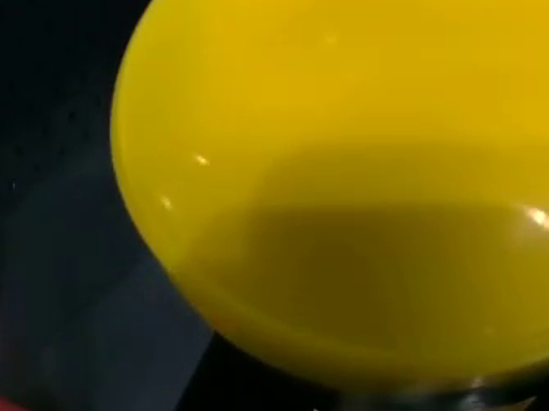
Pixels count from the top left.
what depth is point <118, 308> at
A rough figure will do.
Roughly 41 cm from the viewpoint.

30 cm — is point <146, 369> closer than that to the camera? True or false?
False.

distance point <122, 233> and point <146, 369>
A rough figure will do.
The distance is about 13 cm.

